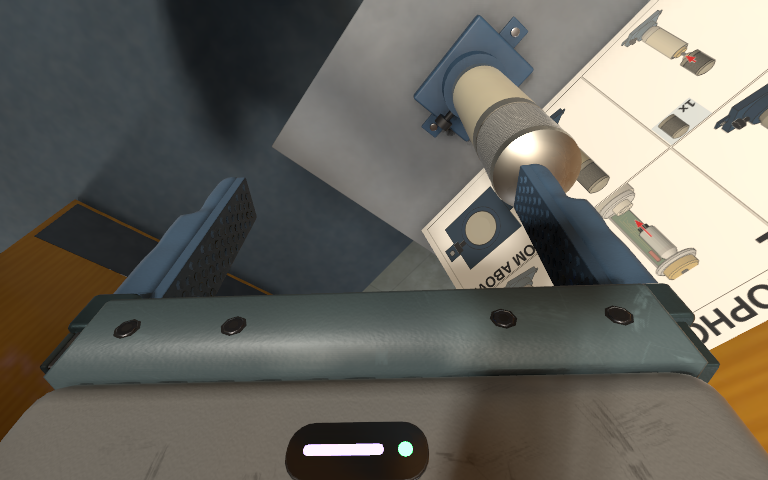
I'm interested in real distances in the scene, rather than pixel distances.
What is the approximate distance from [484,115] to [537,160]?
0.075 metres

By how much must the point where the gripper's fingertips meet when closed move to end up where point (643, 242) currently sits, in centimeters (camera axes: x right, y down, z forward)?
(25.5, 2.3, 21.6)

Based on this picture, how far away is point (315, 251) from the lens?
163.2 centimetres

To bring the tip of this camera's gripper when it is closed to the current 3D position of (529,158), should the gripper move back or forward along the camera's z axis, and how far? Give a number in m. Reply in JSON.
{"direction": "forward", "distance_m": 0.080}

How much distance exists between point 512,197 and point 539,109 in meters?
0.073

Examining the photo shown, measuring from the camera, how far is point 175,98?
1.277 m

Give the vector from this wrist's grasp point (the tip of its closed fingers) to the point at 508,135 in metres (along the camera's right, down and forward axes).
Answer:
(0.082, -0.048, 0.089)

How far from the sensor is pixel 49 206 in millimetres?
1520

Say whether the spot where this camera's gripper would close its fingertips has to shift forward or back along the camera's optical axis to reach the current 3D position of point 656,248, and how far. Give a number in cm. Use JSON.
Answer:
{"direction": "forward", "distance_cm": 20.8}

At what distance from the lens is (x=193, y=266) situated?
115mm

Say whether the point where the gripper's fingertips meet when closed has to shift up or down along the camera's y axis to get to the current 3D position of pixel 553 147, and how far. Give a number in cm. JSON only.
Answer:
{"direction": "up", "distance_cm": 3.7}

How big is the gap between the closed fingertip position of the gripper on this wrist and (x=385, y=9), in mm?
345

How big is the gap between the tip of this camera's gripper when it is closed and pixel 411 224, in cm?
41.7

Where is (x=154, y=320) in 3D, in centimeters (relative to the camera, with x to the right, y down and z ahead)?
(-4.5, 1.6, 7.5)

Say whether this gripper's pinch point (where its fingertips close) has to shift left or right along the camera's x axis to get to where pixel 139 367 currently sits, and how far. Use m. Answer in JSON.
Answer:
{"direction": "left", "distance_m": 0.041}

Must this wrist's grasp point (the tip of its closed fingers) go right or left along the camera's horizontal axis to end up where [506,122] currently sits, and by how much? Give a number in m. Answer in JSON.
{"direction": "right", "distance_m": 0.085}

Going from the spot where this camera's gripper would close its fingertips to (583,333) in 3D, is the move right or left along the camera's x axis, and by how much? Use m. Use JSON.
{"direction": "right", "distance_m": 0.035}

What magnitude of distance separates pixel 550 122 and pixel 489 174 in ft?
0.163

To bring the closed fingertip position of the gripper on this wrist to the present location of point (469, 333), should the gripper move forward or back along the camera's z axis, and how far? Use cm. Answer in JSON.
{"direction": "back", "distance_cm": 9.4}

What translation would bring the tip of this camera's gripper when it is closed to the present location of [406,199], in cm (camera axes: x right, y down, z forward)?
(3.3, -3.8, 39.1)
